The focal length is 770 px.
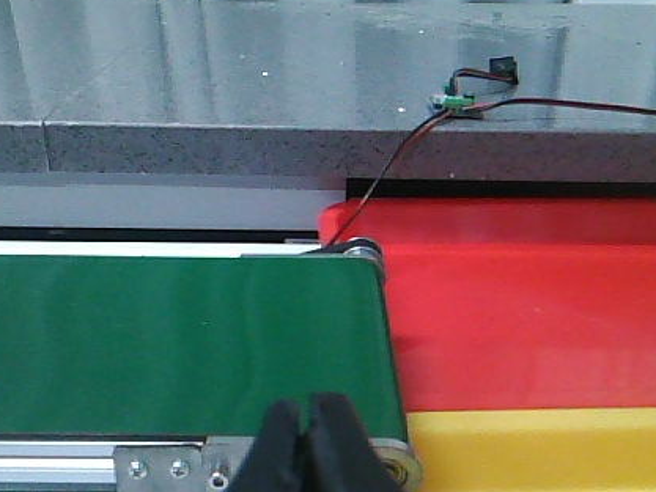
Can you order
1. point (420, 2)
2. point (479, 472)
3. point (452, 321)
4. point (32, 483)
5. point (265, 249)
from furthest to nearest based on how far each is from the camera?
point (420, 2), point (265, 249), point (452, 321), point (479, 472), point (32, 483)

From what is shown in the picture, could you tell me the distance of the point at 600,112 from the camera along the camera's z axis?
600 millimetres

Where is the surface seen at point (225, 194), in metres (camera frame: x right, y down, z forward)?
(-0.079, -0.040, 0.593)

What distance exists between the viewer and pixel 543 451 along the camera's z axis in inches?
14.17

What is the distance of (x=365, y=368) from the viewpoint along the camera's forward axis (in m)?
0.332

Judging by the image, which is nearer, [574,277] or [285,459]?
[285,459]

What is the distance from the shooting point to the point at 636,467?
363 millimetres

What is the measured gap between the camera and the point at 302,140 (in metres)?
0.556

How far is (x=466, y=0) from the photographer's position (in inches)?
44.88

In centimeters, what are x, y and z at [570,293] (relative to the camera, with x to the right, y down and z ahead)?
(16.4, 3.2, 53.5)

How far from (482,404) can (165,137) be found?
0.289 meters

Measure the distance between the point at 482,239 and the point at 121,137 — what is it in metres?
0.278

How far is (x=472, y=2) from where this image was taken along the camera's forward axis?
3.783ft

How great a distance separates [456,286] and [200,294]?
219 mm

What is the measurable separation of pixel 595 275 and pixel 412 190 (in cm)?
14.4

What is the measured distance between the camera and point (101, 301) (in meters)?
0.379

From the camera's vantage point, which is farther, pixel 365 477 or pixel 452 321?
pixel 452 321

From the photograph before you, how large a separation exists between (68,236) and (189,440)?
1.197 feet

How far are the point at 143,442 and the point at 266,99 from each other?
0.386 m

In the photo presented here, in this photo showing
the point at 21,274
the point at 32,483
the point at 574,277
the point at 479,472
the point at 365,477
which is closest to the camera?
the point at 365,477

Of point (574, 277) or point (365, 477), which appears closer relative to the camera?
point (365, 477)

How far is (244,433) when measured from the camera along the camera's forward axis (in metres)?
0.292

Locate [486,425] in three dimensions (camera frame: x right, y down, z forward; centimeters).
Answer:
(7.3, 8.3, 36.1)
